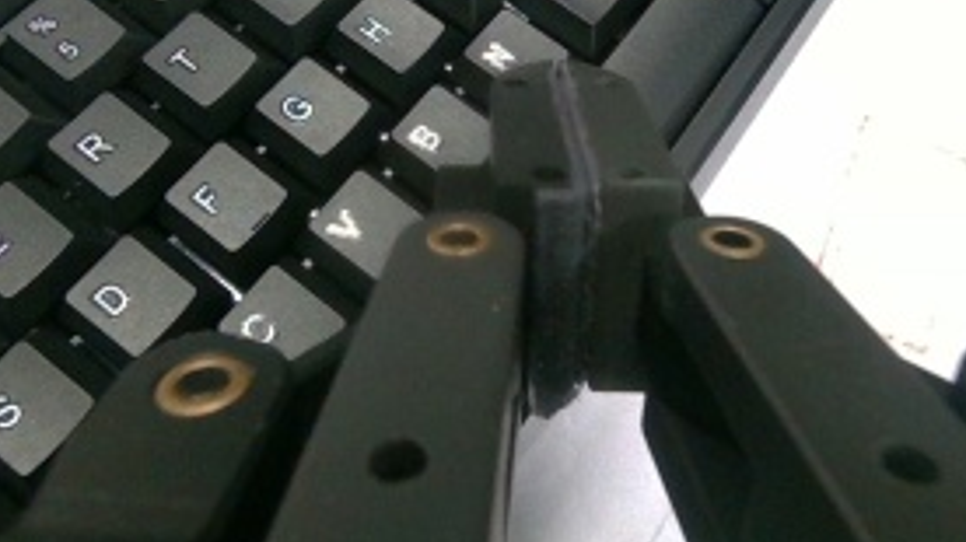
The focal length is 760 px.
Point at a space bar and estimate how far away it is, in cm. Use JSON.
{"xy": [673, 54], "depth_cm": 13.1}
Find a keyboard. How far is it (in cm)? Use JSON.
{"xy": [120, 110], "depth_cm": 11.5}
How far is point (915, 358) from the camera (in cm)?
13.4
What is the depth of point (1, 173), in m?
0.11
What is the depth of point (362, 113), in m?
0.12
